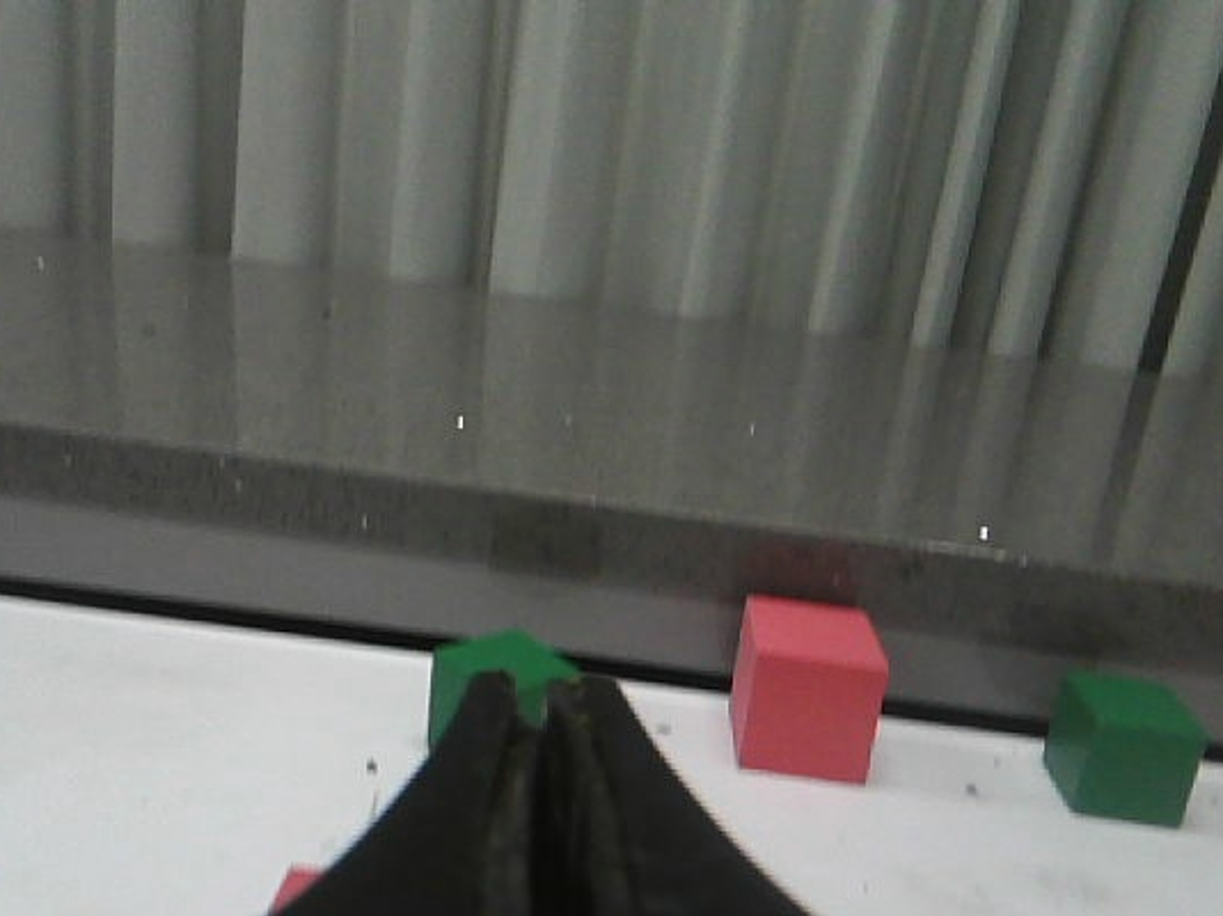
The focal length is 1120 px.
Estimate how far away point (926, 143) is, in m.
1.14
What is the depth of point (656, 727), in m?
0.56
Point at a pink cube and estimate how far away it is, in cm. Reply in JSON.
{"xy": [811, 674], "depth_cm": 50.9}
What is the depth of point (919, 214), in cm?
116.0
